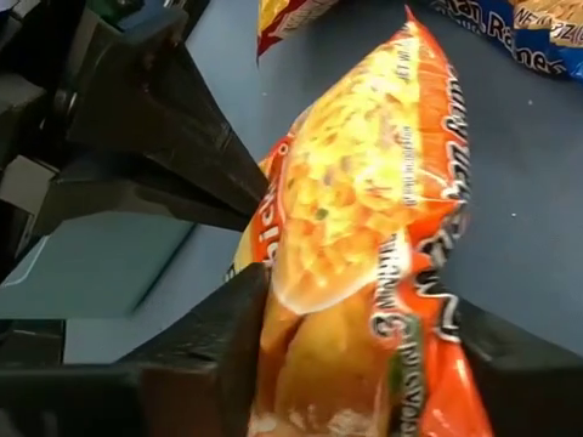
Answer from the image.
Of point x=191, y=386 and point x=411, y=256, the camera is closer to point x=191, y=386.
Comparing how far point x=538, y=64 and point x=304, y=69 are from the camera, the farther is point x=304, y=69.
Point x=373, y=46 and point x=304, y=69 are 2.0 in apart.
